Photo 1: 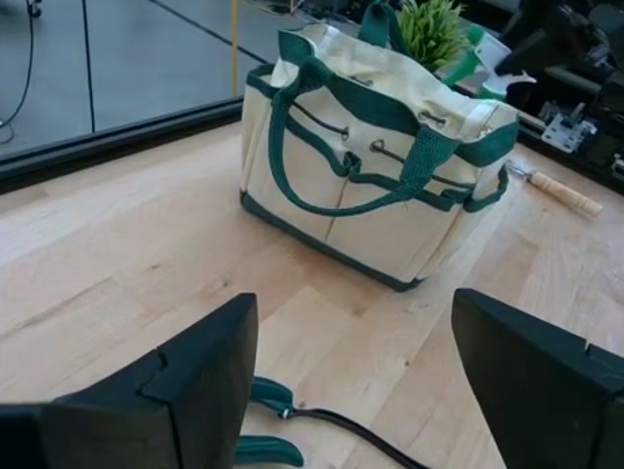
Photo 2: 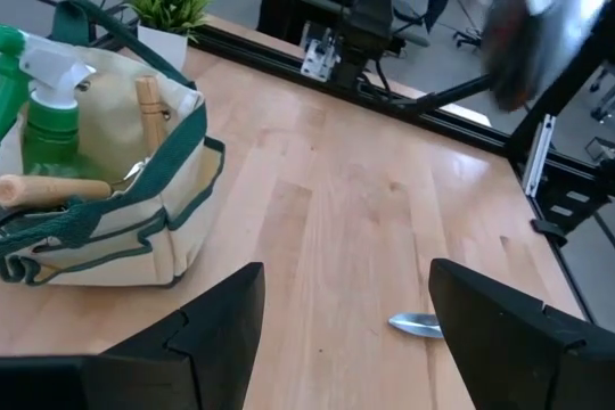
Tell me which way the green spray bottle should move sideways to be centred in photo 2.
right
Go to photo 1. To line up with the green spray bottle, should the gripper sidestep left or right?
right
